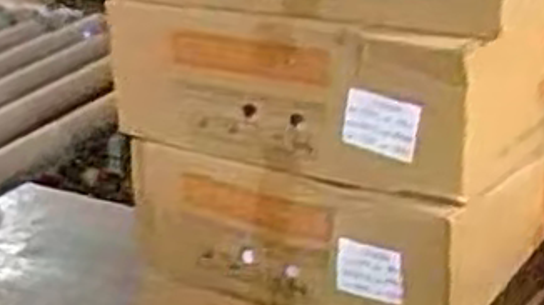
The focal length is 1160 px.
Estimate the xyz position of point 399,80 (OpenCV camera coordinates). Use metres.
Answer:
(0.125, -0.070, 1.156)

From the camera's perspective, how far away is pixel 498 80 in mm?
1165

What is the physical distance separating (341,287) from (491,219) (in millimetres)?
178

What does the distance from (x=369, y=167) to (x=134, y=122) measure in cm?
32.4

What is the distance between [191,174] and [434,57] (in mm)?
366

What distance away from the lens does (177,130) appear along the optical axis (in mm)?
1344

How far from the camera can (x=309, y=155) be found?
4.043 feet

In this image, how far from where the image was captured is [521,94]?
48.10 inches

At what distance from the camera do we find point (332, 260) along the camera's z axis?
4.171 feet

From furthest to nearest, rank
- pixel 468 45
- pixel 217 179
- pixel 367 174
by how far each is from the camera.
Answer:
pixel 217 179
pixel 367 174
pixel 468 45

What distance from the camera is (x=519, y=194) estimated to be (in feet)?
4.151

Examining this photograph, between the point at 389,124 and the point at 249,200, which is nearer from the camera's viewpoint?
the point at 389,124

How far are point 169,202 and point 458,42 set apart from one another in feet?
1.508

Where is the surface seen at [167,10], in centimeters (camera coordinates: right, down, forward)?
(-11.6, -15.7, 129.7)

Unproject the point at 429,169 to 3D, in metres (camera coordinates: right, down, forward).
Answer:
(0.154, 0.017, 1.156)

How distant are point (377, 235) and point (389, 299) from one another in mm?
75

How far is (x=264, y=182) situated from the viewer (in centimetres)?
129.4

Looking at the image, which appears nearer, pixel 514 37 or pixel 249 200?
pixel 514 37

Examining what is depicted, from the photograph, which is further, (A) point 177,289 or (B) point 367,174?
(A) point 177,289

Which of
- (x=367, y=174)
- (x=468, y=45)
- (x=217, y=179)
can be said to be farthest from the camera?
(x=217, y=179)

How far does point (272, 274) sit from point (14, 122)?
0.433 meters

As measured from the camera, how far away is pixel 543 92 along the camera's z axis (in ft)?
4.162

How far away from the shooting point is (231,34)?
1255 mm
